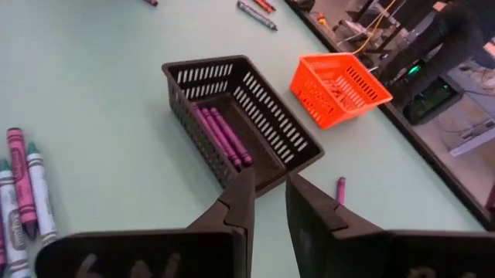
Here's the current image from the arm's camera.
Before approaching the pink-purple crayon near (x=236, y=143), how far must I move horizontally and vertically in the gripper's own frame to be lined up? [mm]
left 27 mm; down 45 mm
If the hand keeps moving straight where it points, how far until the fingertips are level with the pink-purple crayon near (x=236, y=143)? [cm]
15.7 cm
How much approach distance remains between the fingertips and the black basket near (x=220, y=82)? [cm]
21.0 cm
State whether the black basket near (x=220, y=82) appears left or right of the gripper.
left
